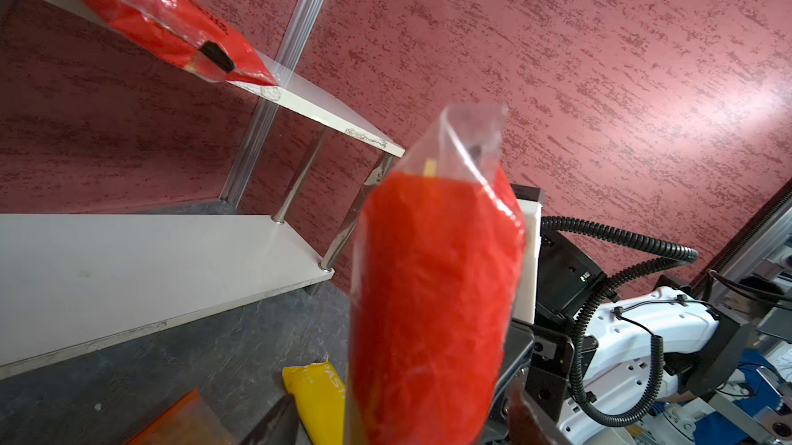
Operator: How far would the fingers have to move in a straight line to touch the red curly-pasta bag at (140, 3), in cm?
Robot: About 19.1 cm from the red curly-pasta bag at (140, 3).
